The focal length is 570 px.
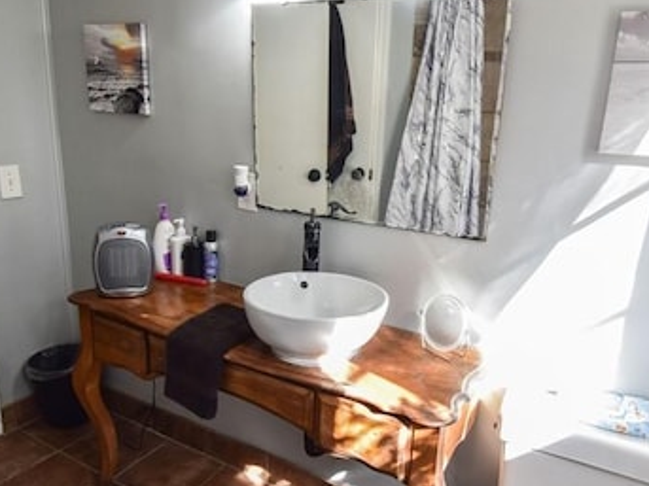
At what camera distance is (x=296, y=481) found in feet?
6.90

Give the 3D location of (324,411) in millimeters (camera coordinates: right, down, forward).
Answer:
(1, 432, 1445)

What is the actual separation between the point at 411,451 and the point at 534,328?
509 mm

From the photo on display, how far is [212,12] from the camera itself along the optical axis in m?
1.95

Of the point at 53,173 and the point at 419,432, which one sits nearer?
the point at 419,432

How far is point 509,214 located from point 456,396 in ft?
1.69

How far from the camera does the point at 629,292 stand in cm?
143

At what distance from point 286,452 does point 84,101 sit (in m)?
1.61

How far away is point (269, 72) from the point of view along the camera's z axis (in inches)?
73.5

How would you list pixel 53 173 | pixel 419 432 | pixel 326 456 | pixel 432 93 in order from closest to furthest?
pixel 419 432, pixel 432 93, pixel 326 456, pixel 53 173

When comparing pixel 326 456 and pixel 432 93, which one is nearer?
pixel 432 93

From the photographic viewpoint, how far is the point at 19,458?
228 centimetres

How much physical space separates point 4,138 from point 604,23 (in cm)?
213

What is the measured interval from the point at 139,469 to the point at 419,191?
5.09 feet

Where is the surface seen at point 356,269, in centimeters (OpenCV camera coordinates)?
(10, 9, 184)

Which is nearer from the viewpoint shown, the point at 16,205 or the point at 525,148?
the point at 525,148

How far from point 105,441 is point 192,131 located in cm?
118

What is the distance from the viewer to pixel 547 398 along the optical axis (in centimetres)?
148

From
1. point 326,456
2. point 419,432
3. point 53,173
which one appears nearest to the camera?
point 419,432

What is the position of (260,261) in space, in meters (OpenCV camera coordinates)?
(-0.23, 0.07, 2.05)

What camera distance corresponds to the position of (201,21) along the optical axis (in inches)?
78.0

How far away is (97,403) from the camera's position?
206 centimetres

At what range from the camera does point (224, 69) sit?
197 centimetres
